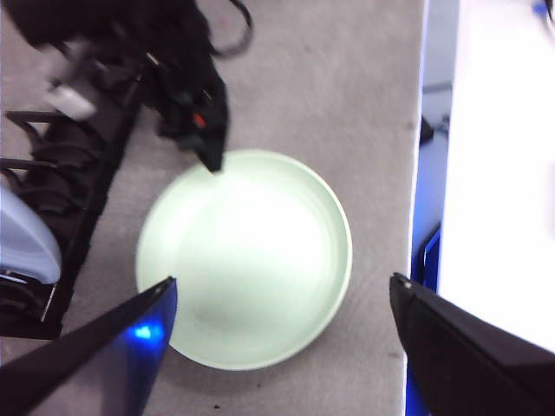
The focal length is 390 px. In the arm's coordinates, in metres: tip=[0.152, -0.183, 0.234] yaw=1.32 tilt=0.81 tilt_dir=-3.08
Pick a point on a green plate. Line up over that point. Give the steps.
Green plate: at (247, 261)
Where the gripper would land: (367, 340)
Offset right in the picture ≈ -0.103 m
Offset up in the picture ≈ 0.073 m
Picture right, in the arm's axes = (cos(yaw), sin(yaw)) = (cos(1.32), sin(1.32)) = (0.248, 0.969)
Picture up, in the arm's axes = (-sin(yaw), cos(yaw)) = (-0.969, 0.248)
Move = offset right × picture right + offset up × picture up = -0.103 × (0.248, 0.969) + 0.073 × (-0.969, 0.248) = (-0.096, -0.082) m
Target = tip + move = (0.152, -0.183) + (-0.096, -0.082) = (0.056, -0.265) m
Length of the move = √((-0.096)² + (-0.082)²) = 0.126 m
Lined up to begin with (within 0.02 m)? 0.126 ≥ 0.02, so no
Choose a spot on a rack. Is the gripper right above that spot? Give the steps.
Rack: at (88, 209)
Where the gripper would land: (367, 340)
Offset right in the picture ≈ -0.288 m
Offset up in the picture ≈ 0.143 m
Picture right, in the arm's axes = (cos(yaw), sin(yaw)) = (cos(1.32), sin(1.32)) = (0.248, 0.969)
Picture up, in the arm's axes = (-sin(yaw), cos(yaw)) = (-0.969, 0.248)
Move = offset right × picture right + offset up × picture up = -0.288 × (0.248, 0.969) + 0.143 × (-0.969, 0.248) = (-0.210, -0.244) m
Target = tip + move = (0.152, -0.183) + (-0.210, -0.244) = (-0.058, -0.427) m
Length of the move = √((-0.210)² + (-0.244)²) = 0.322 m
Lined up (within 0.02 m)? 0.322 ≥ 0.02, so no
